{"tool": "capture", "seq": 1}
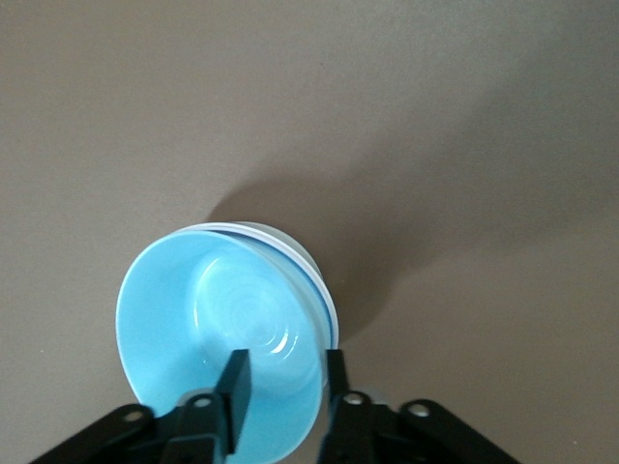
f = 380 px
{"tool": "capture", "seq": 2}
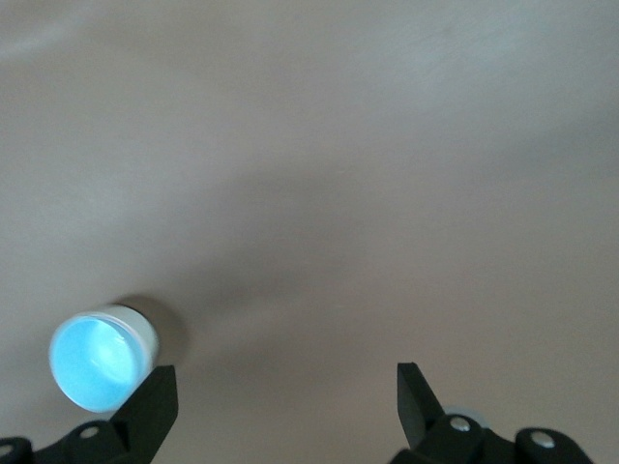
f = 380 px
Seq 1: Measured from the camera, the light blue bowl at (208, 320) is 21.5 centimetres away.
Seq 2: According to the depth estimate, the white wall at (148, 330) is 49.5 centimetres from the camera.
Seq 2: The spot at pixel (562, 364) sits 48.0 centimetres from the camera.
